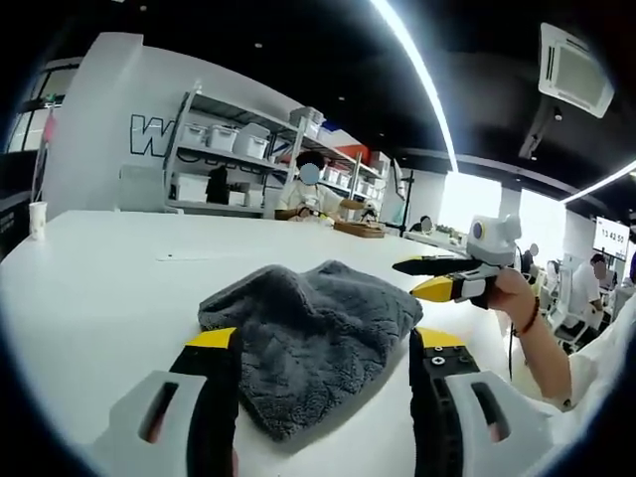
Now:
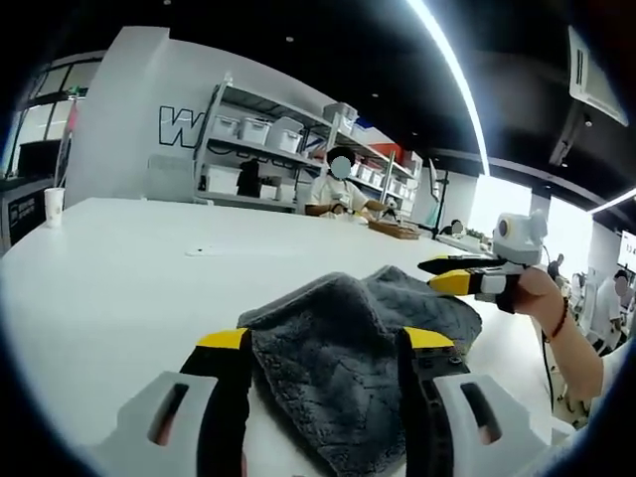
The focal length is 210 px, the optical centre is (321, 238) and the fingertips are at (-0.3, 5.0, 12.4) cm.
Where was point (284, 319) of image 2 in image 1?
[231, 303]
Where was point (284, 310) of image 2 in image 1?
[231, 296]
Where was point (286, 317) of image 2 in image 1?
[232, 301]
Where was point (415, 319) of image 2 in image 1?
[347, 304]
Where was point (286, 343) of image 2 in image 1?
[231, 320]
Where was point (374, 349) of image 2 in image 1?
[305, 327]
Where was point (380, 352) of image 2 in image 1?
[310, 329]
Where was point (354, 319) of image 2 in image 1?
[285, 301]
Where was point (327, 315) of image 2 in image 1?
[265, 299]
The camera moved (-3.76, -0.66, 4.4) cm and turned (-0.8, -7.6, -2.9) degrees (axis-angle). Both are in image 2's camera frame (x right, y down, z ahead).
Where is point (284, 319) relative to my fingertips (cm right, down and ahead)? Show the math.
Match in image 1: (231, 303)
Lens distortion: small
With the camera's turn undone = (231, 303) rotated by (0.8, 7.6, 2.9) degrees = (260, 293)
Shift in y = 293 - 319 = -26 px
Pixels from centre = 293 - 238 = 55 px
Depth = (focal length * move down - pixels from centre * move ahead) / shift = (210 * (-0.66) - 55 * 4.4) / (-26) = (-138.6 - 242) / (-26) = -380.6 / (-26) = 14.6 cm
Right of the camera ≈ -2.7 cm
Down from the camera ≈ 6.1 cm
Offset = (right, down, depth) - fingertips = (-2.7, 6.1, 14.6) - (-0.3, 5.0, 12.4) = (-2.4, 1.1, 2.2) cm
Between the fingers? no
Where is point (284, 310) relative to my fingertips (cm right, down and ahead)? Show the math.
Match in image 1: (231, 296)
Lens distortion: too large to triangulate
Depth by eye ≈ 15.3 cm
Right of the camera ≈ -2.8 cm
Down from the camera ≈ 5.5 cm
Offset = (right, down, depth) - fingertips = (-2.8, 5.5, 15.3) - (-0.3, 5.0, 12.4) = (-2.5, 0.5, 2.9) cm
Between the fingers? no
